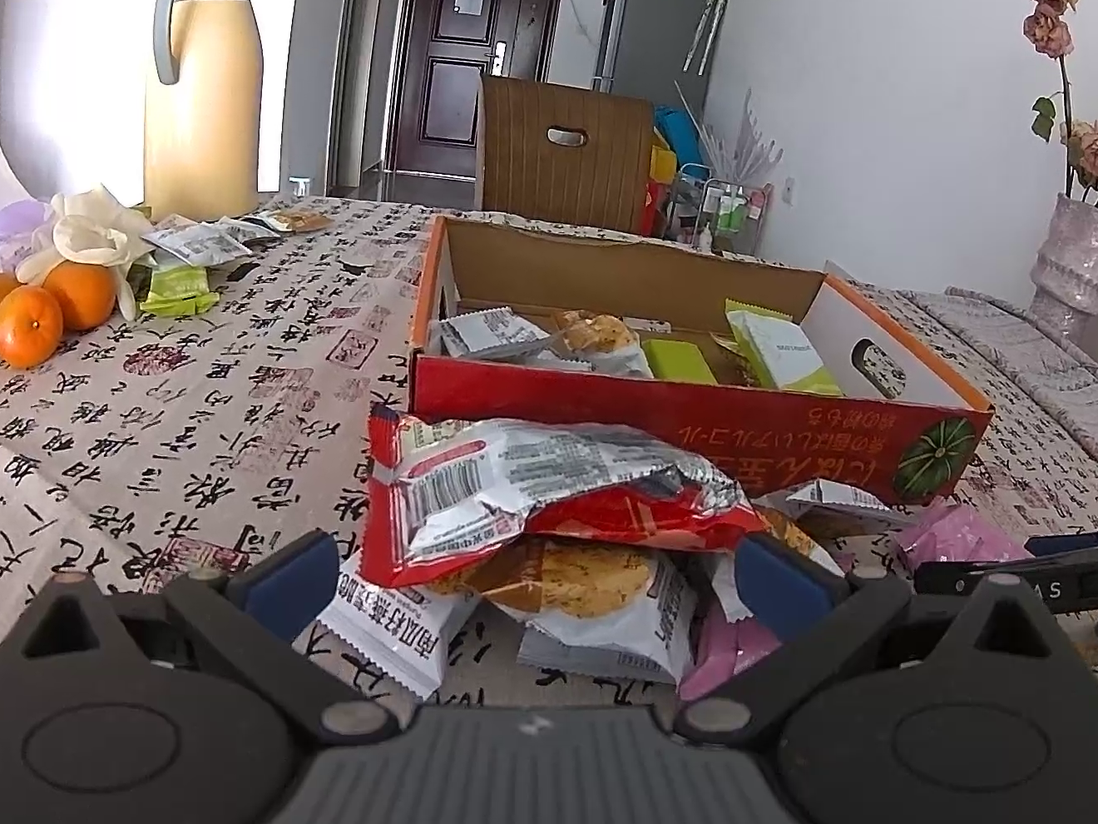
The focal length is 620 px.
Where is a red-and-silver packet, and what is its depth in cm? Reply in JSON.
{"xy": [452, 492], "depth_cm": 19.7}
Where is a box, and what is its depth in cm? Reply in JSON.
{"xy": [906, 424], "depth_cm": 28.9}
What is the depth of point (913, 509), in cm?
32.4
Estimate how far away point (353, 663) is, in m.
0.193
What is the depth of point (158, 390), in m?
0.313
